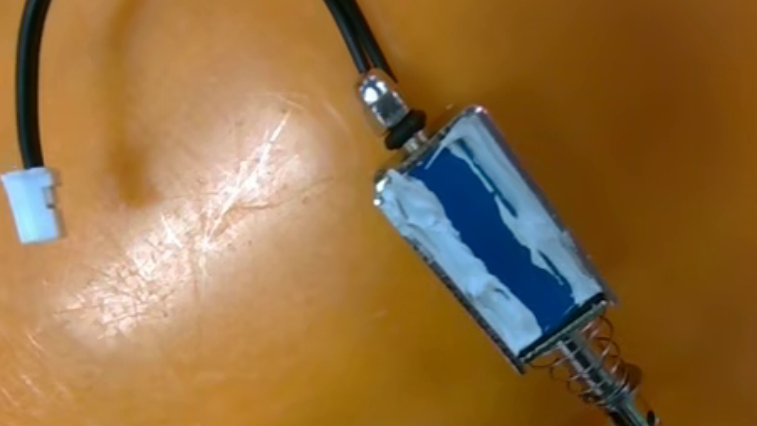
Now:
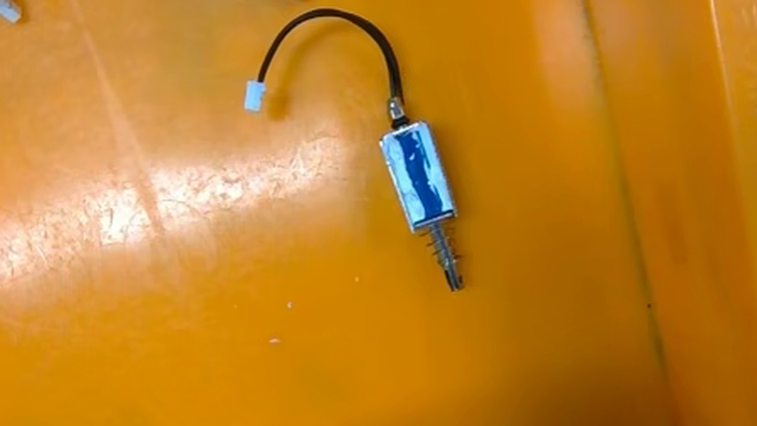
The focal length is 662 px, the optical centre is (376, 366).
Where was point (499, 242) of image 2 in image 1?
[693, 297]
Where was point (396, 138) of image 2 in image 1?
[414, 176]
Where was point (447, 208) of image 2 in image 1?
[587, 294]
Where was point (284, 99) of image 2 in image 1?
[128, 167]
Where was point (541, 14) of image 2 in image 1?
out of view
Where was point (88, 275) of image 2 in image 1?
out of view
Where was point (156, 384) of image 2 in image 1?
out of view
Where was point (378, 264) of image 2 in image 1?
[451, 424]
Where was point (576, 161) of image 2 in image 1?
out of view
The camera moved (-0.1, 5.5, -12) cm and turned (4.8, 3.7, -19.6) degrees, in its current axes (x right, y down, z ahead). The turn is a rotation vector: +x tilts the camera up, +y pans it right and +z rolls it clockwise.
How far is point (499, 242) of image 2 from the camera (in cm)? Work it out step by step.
In image 1: (693, 297)
Lens distortion: small
Without the rotation = (693, 297) rotated by (-4.8, -3.7, 19.6) degrees = (638, 453)
Disparity in y = 453 - 242 = 211 px
Pixels from centre = 453 - 366 = 87 px
Depth = (focal length · move down - pixels from centre · move ahead) / disparity = (662 · 5.5 - 87 · (-12)) / 211 = (3641 - (-1044)) / 211 = 4685 / 211 = 22.2 cm
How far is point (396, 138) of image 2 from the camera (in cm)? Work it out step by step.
In image 1: (414, 176)
Lens distortion: small
Without the rotation = (414, 176) rotated by (-4.8, -3.7, 19.6) degrees = (422, 250)
Disparity in y = 250 - 138 = 112 px
Pixels from centre = 250 - 366 = -116 px
Depth = (focal length · move down - pixels from centre · move ahead) / disparity = (662 · 5.5 - (-116) · (-12)) / 112 = (3641 - 1392) / 112 = 2249 / 112 = 20.1 cm
